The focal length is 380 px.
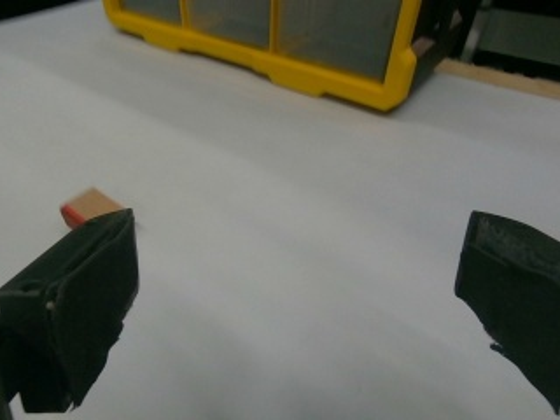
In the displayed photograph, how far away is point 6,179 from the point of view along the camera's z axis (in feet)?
0.846

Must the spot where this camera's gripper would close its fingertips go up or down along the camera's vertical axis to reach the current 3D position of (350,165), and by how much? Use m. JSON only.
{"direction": "up", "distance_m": 0.041}

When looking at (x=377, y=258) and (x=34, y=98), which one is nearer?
(x=377, y=258)

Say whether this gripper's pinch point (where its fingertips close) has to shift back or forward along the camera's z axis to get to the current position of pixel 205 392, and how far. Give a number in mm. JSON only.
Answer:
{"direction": "forward", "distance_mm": 47}

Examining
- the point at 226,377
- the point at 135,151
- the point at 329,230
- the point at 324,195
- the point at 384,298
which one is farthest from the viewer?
the point at 135,151

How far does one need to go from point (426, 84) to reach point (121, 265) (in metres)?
0.382

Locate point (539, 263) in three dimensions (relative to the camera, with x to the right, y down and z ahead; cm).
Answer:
(4.7, 1.0, 7.2)

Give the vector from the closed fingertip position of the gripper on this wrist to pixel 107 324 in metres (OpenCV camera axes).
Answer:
(-0.037, 0.015, -0.039)

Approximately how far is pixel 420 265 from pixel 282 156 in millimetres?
127

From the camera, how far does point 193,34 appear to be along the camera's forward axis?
0.415 metres

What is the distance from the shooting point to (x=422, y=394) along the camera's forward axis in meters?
0.163

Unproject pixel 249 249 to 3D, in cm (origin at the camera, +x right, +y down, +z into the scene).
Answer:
(-1.8, 2.3, 22.0)

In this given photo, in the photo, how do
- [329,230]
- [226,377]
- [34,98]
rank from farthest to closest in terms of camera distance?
1. [34,98]
2. [329,230]
3. [226,377]

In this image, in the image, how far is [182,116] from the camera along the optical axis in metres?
0.329

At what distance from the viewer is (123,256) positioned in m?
0.080

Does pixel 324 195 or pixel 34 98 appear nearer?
pixel 324 195

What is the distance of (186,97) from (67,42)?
22.6 centimetres

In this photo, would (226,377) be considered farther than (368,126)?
No

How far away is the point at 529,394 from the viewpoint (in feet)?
0.544

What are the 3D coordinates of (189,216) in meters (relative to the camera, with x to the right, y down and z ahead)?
(-0.057, 0.004, 0.238)

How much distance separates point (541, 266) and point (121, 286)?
82 mm

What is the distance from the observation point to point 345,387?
164 millimetres

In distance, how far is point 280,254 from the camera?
0.714 ft

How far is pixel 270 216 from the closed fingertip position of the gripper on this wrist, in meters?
0.129

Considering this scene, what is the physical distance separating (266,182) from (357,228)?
7.1cm

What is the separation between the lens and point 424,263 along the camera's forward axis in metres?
0.217

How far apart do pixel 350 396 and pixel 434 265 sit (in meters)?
0.092
